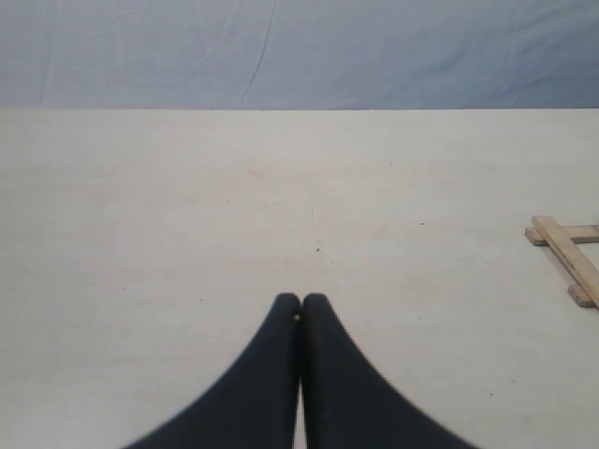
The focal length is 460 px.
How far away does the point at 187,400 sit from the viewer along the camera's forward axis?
0.948 ft

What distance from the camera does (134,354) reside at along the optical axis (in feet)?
1.042

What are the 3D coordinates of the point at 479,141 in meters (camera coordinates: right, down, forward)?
(0.235, -0.080, 0.599)

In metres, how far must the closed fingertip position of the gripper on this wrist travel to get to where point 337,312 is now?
0.239

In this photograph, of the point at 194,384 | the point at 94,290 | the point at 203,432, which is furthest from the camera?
the point at 94,290

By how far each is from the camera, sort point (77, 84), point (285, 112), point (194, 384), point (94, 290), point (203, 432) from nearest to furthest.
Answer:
point (203, 432), point (194, 384), point (94, 290), point (285, 112), point (77, 84)

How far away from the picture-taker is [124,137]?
592 millimetres

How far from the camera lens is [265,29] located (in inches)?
28.85

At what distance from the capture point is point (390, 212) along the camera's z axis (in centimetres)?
46.2

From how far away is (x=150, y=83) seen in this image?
0.757 m

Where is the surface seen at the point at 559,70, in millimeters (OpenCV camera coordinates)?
(433, -221, 772)

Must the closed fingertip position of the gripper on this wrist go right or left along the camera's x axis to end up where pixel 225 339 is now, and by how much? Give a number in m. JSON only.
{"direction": "left", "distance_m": 0.053}

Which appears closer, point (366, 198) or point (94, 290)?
point (94, 290)

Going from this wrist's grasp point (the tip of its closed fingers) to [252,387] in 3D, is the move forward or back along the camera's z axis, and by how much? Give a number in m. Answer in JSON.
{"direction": "back", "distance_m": 0.046}

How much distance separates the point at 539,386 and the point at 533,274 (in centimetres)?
11.4

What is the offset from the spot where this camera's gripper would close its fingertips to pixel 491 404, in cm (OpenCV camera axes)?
(11.9, 9.4, 17.1)

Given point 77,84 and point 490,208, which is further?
point 77,84

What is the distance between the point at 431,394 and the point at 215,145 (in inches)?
15.35

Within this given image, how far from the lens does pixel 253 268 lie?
390 millimetres

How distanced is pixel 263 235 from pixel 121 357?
0.532ft

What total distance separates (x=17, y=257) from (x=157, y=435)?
40.5 centimetres

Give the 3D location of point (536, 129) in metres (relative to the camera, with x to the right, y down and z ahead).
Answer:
(0.324, -0.101, 0.632)

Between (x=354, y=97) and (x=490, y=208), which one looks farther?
(x=354, y=97)

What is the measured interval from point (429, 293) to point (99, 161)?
15.52 inches

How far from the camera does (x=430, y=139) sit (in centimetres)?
60.0

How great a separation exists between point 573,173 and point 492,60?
1.008 feet

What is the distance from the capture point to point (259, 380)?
76mm
